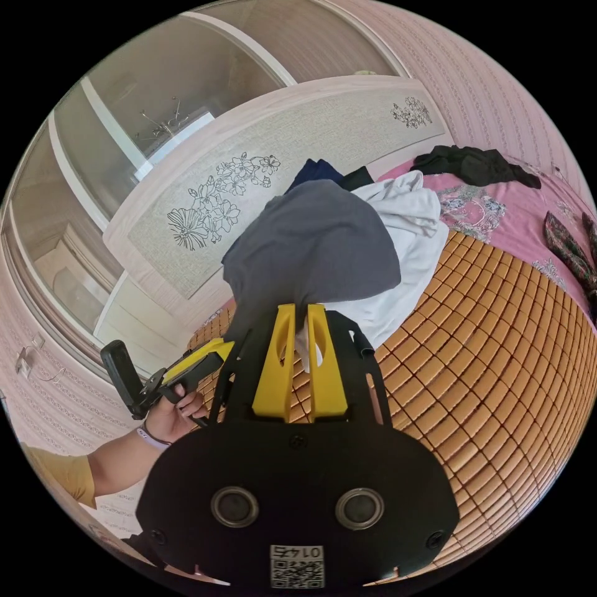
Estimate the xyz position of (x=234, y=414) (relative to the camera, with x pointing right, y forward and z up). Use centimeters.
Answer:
(-2.4, 5.5, -4.1)

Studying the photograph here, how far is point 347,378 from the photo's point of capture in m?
0.068

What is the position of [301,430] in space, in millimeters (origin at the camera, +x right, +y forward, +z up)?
(1, 46, -40)

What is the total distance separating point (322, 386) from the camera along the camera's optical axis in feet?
0.216

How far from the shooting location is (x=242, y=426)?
4.7 centimetres

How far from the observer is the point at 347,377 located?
6.9 centimetres

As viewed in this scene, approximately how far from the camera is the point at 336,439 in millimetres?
43

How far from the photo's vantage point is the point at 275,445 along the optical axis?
4.2 cm

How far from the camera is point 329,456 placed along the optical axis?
0.039m

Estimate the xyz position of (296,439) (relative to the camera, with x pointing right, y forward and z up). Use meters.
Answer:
(-0.001, 0.045, -0.042)

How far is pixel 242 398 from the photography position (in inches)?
2.41

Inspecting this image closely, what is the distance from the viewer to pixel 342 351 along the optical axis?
8.0cm
